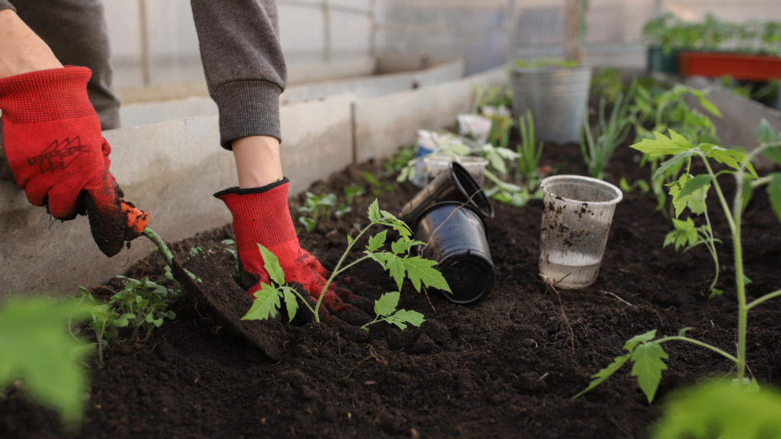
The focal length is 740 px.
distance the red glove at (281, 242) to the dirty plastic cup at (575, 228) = 30.7 cm
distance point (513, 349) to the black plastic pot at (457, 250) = 12.5 cm
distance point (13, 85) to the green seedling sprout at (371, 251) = 33.1 cm
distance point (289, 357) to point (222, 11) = 33.3 cm
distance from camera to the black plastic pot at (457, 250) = 73.7 cm
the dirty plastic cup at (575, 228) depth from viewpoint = 78.2 cm
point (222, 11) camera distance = 70.7 cm
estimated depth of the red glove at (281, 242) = 72.3 cm
